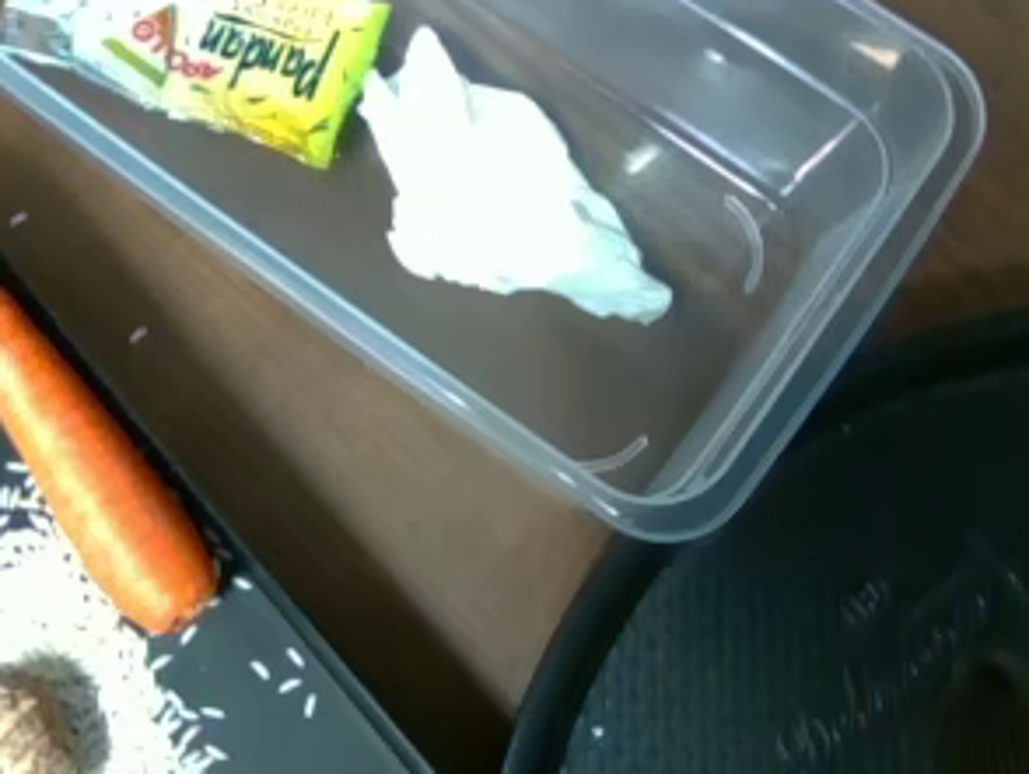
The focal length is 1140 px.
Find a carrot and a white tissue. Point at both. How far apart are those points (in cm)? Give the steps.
Carrot: at (117, 509), depth ≈ 30.7 cm
White tissue: at (505, 225), depth ≈ 31.1 cm
Difference across the image ≈ 13.0 cm
Depth difference = 31.1 − 30.7 = 0.4 cm
Distance = √(difference across the image² + depth difference²) = √(13.0² + 0.4²) = 13.0 cm
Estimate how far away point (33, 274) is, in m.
0.354
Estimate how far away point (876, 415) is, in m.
0.318
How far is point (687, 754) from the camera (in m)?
0.300
